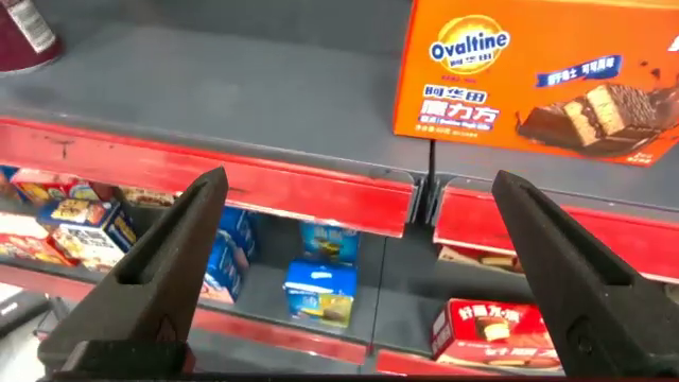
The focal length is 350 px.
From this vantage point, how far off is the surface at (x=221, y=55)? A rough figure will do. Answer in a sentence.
From where the picture was taken, the surface at (x=221, y=55) is about 13 in away.
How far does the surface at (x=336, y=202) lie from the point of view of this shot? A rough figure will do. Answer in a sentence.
The surface at (x=336, y=202) lies at roughly 10 in from the camera.
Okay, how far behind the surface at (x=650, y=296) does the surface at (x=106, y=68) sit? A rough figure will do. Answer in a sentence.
The surface at (x=106, y=68) is farther from the camera than the surface at (x=650, y=296) by 9 in.
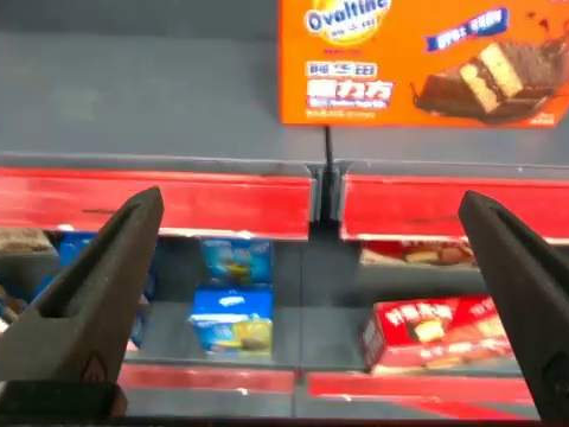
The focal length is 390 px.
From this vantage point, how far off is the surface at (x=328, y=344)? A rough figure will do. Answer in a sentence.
From where the picture was taken, the surface at (x=328, y=344) is about 22 in away.
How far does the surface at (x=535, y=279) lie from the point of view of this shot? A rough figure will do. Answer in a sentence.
The surface at (x=535, y=279) lies at roughly 3 in from the camera.
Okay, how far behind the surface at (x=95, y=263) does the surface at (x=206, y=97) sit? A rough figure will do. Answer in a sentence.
The surface at (x=206, y=97) is farther from the camera than the surface at (x=95, y=263) by 7 in.
